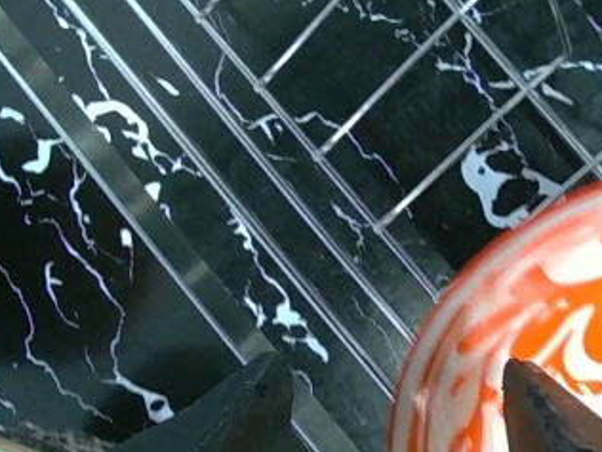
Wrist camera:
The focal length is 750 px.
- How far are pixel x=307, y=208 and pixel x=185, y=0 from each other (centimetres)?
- About 9 cm apart.
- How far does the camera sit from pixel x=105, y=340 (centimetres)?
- Roughly 30 cm from the viewpoint.
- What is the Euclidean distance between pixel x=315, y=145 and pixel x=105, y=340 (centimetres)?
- I get 11 cm.
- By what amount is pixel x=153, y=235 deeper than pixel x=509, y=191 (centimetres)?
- Roughly 5 cm.
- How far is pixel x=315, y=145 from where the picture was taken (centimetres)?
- Somewhere near 27 cm.
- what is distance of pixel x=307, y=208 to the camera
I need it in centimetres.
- Maybe 27 cm.
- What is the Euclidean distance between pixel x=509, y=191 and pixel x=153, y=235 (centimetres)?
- Around 13 cm, point to point.
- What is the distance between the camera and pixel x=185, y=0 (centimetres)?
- 28 cm from the camera.
